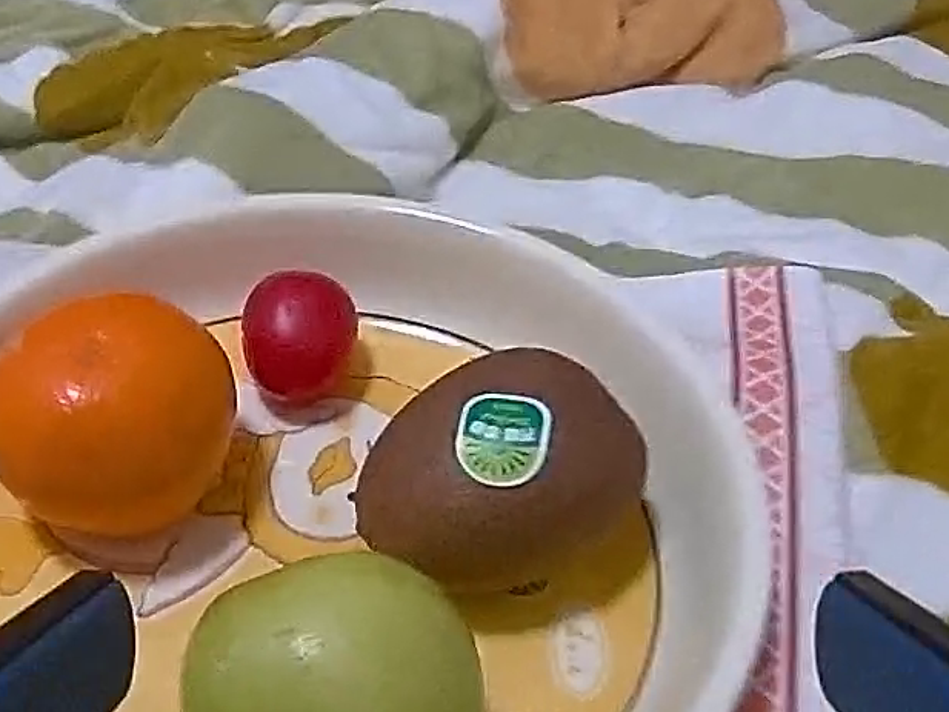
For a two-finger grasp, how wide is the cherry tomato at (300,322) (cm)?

Just about 2.9 cm.

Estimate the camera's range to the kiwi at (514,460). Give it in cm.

Its depth is about 22.9 cm.

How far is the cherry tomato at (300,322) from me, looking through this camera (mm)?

Somewhere near 283 mm.

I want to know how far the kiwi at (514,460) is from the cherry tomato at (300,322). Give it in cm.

I'd say 7.9 cm.

